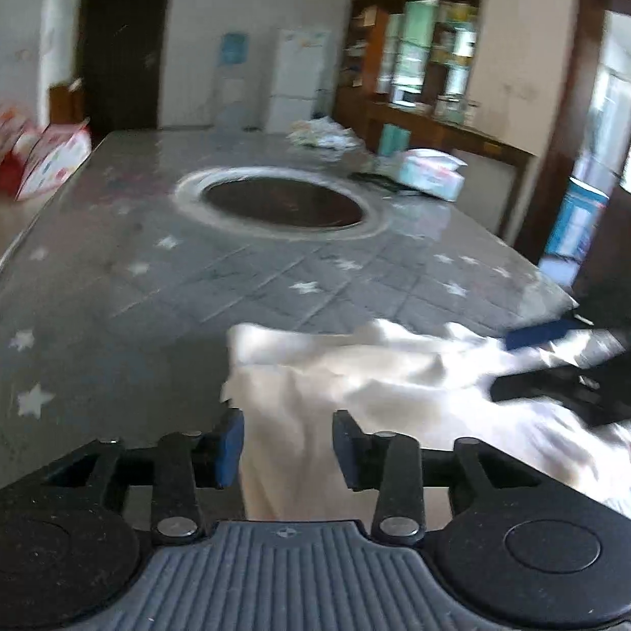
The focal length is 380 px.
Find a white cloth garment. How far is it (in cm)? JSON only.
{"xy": [397, 380], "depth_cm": 21.4}
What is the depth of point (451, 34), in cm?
225.3
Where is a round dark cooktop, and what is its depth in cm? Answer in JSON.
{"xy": [273, 201], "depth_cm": 51.0}
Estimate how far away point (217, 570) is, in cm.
4.9
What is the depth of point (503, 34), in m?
1.63
